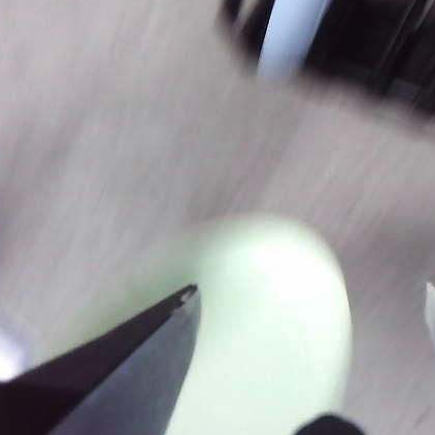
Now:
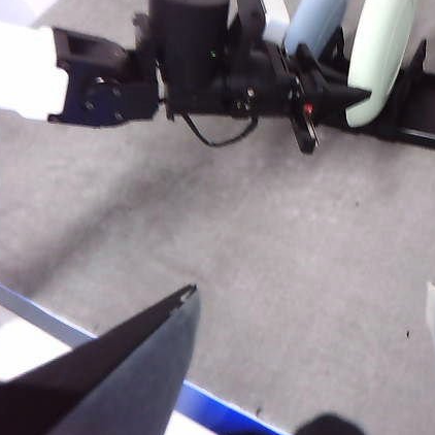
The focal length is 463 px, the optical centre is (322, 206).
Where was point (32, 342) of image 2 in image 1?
[3, 362]
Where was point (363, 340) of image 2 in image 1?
[373, 408]
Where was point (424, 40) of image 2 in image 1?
out of view
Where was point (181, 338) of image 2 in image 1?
on the gripper
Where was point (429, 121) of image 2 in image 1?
out of view
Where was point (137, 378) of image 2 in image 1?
on the gripper
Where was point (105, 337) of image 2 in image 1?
on the gripper
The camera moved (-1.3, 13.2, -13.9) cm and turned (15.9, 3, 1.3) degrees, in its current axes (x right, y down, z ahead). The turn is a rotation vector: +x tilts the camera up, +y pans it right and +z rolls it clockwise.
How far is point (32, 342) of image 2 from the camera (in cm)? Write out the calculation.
Same point in image 1: (3, 362)
Lens distortion: small
With the camera's turn undone = (3, 362) rotated by (-15.9, -3, -1.3) degrees = (-83, 545)
Shift in y = 545 - 342 = 203 px
Pixels from centre = 545 - 206 = 339 px
Depth = (focal length * move down - pixels from centre * move ahead) / shift = (463 * 13.2 - 339 * (-13.9)) / 203 = (6111.6 - (-4712.1)) / 203 = 10823.7 / 203 = 53.3 cm
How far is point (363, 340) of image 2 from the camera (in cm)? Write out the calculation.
Same point in image 1: (373, 408)
Lens distortion: small
With the camera's turn undone = (373, 408) rotated by (-15.9, -3, -1.3) degrees = (363, 584)
Shift in y = 584 - 340 = 244 px
Pixels from centre = 584 - 206 = 378 px
Depth = (focal length * move down - pixels from centre * move ahead) / shift = (463 * 13.2 - 378 * (-13.9)) / 244 = (6111.6 - (-5254.2)) / 244 = 11365.8 / 244 = 46.6 cm
